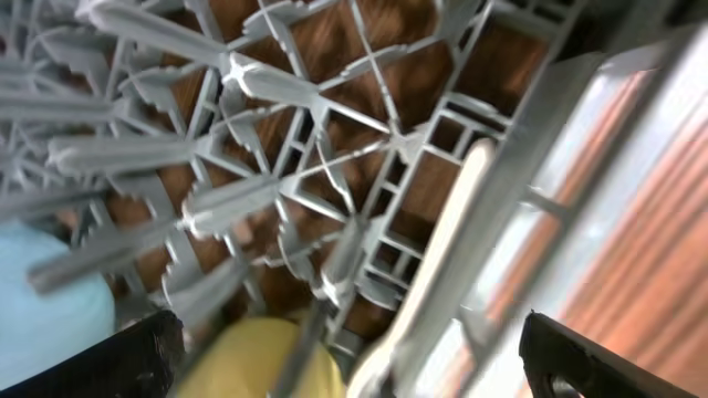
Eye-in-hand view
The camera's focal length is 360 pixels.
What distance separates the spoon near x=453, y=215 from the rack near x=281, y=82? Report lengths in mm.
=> 108
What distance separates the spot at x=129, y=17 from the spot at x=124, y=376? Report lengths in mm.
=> 114
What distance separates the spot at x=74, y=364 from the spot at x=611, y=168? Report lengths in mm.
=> 125
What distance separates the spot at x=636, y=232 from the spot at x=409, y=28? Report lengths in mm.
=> 157
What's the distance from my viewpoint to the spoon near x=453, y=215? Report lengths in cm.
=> 18.5
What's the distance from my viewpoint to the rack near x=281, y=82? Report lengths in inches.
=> 5.1
